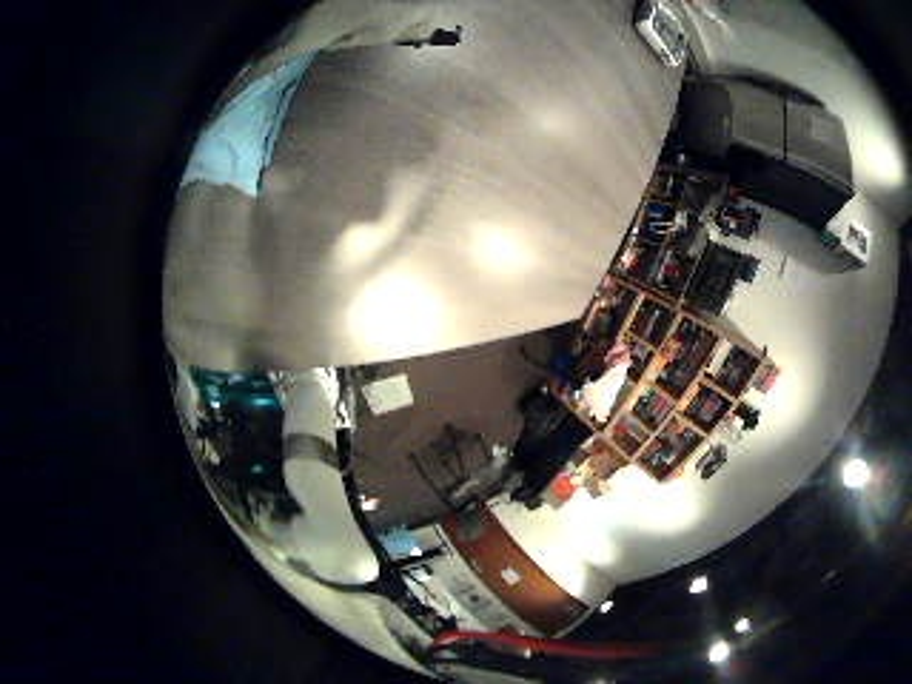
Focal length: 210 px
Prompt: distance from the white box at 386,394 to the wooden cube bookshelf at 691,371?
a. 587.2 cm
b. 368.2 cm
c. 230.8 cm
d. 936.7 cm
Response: c

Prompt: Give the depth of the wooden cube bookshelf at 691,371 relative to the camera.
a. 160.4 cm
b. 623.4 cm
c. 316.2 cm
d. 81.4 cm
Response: a

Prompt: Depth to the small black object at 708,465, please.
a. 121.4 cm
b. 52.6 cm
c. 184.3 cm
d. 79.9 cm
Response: a

